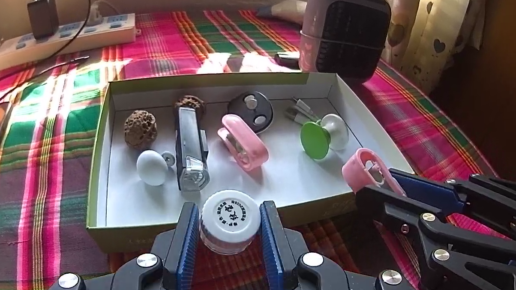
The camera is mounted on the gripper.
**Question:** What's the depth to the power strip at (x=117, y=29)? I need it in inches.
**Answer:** 13 inches from the camera.

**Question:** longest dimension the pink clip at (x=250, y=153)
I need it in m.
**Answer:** That's around 0.05 meters.

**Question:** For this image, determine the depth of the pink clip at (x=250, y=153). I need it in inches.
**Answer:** About 8 inches.

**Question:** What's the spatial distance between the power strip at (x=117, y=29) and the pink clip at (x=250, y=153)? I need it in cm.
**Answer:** My estimate is 29 centimeters.

